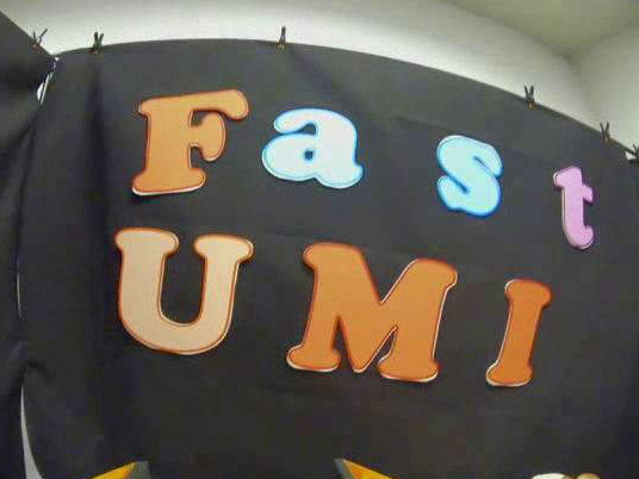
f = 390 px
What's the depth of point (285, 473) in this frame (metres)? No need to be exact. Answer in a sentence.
The depth is 0.71 m.
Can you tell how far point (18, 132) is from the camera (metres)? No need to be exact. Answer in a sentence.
It's about 0.73 m away.
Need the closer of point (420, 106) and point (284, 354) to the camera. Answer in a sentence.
The nearer one is point (284, 354).
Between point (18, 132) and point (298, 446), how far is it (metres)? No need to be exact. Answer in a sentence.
I'd say 1.13 m.
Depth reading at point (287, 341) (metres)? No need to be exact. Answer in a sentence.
I'd say 0.77 m.
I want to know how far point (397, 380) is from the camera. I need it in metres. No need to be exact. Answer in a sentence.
Point (397, 380) sits about 0.78 m away.
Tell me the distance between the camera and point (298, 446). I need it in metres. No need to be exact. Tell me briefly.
Around 0.73 m.
